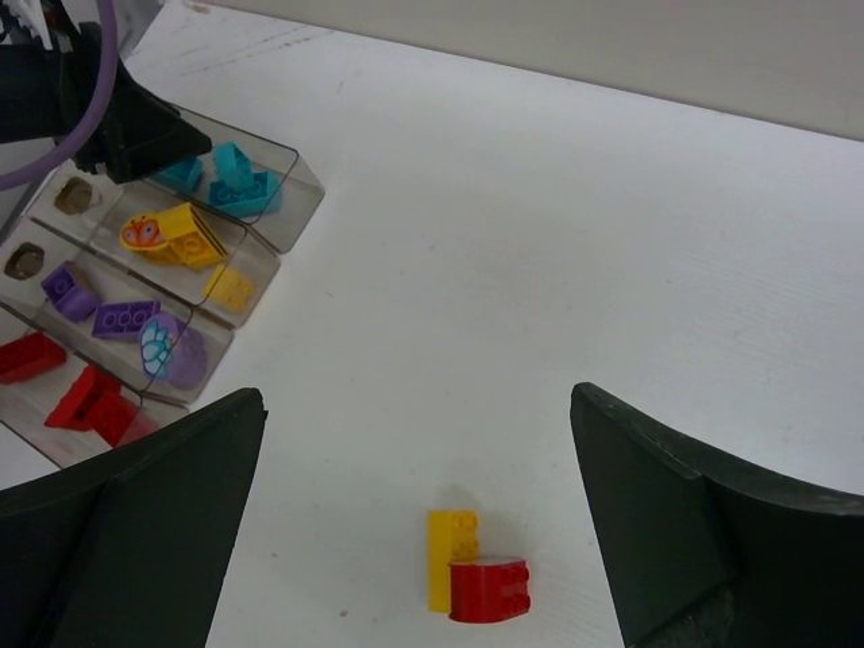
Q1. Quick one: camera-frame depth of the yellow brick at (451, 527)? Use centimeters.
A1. 35.7 centimeters

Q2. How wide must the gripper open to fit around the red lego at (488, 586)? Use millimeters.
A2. 48 millimeters

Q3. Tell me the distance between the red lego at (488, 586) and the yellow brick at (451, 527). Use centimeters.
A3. 4.8 centimeters

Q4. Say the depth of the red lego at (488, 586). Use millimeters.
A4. 321 millimeters

